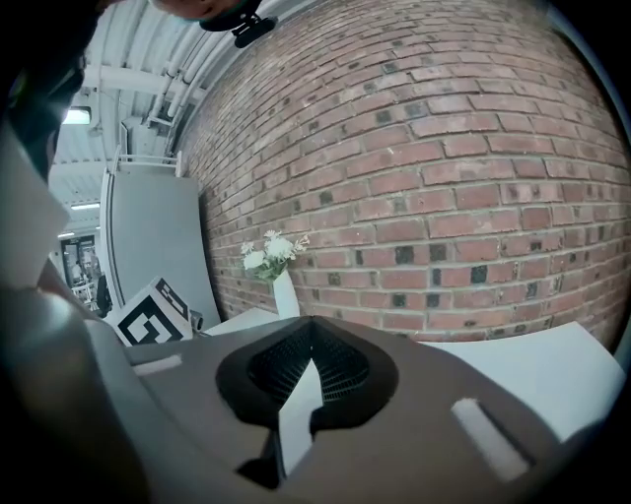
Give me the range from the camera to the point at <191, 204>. 27.6 inches.
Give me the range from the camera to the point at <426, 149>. 10.0 inches.
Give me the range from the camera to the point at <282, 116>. 17.1 inches.
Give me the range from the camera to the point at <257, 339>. 2.8 inches.
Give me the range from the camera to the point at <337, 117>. 13.4 inches.
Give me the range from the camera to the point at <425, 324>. 12.1 inches.
